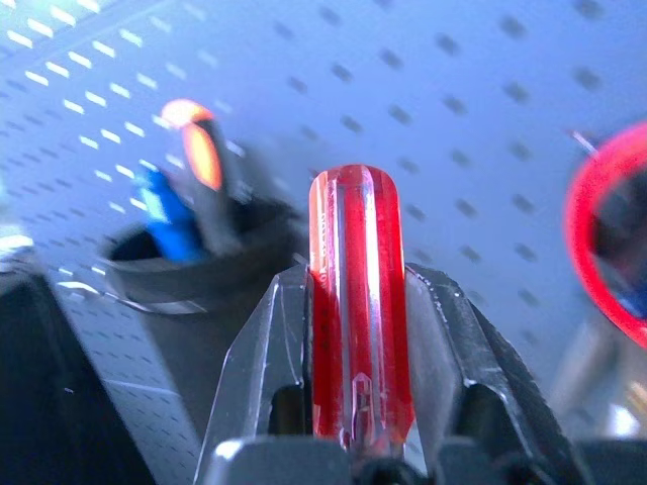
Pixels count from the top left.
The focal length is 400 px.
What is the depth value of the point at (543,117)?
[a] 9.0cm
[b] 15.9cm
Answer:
b
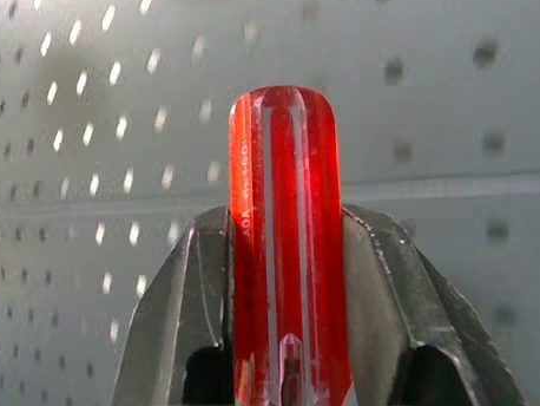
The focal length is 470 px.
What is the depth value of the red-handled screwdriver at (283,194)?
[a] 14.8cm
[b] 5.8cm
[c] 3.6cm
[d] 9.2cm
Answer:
d
